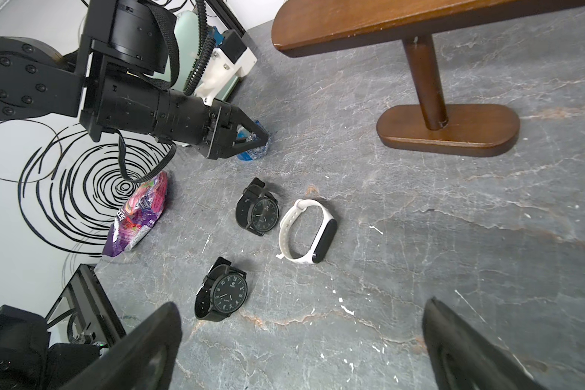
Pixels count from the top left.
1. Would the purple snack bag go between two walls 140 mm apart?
yes
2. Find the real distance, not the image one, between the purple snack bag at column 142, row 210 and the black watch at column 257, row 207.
Estimated: 309 mm.
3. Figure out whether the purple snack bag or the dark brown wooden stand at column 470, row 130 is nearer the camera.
Going with the dark brown wooden stand.
